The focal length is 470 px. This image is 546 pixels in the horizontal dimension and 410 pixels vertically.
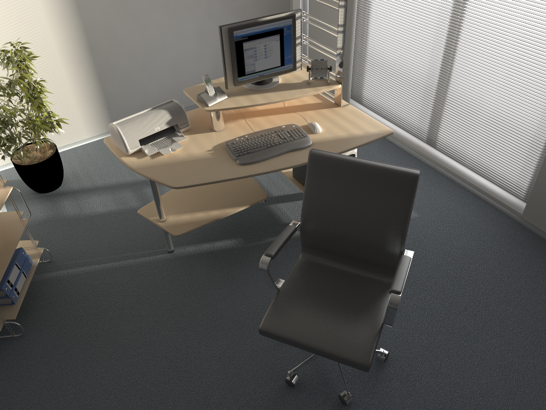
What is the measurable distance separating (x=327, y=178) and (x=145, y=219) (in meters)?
1.74

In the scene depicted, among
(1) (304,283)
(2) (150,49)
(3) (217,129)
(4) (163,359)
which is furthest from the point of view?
(2) (150,49)

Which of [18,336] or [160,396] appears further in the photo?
[18,336]

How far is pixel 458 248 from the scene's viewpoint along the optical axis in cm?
305

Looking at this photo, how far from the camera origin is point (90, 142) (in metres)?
4.22

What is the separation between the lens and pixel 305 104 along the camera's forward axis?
3084 mm

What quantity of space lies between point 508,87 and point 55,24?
327 cm

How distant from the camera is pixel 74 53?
12.4ft

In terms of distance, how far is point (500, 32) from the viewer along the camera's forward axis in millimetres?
2906

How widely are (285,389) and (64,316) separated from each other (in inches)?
54.1

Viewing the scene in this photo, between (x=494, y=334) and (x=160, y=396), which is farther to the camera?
(x=494, y=334)

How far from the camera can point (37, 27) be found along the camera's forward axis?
3.54 metres

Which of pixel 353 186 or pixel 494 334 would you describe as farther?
pixel 494 334

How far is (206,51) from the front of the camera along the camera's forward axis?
439 cm

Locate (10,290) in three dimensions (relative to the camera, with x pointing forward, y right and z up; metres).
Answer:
(2.65, -1.47, -0.48)

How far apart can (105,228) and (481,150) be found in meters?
2.72

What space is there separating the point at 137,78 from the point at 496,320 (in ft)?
11.1

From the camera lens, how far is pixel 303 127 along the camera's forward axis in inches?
113

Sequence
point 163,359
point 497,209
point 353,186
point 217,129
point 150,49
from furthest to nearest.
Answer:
point 150,49 → point 497,209 → point 217,129 → point 163,359 → point 353,186

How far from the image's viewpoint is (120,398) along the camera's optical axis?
236 cm

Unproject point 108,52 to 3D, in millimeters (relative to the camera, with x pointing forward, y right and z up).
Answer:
(3917, -1363, 1265)

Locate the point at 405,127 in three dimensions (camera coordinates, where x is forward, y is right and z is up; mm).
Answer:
(3957, 1109, 649)

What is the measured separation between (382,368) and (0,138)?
290 centimetres
